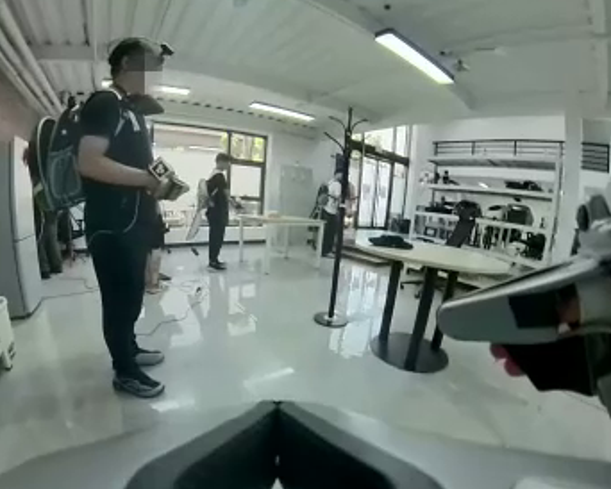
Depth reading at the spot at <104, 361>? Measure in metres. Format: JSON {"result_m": 1.24}
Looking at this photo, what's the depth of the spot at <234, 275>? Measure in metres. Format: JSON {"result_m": 3.32}
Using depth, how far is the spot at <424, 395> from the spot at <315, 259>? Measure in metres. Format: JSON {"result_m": 3.67}
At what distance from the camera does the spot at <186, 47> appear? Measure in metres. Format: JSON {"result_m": 2.74}
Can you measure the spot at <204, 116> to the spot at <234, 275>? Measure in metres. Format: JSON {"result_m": 3.41}
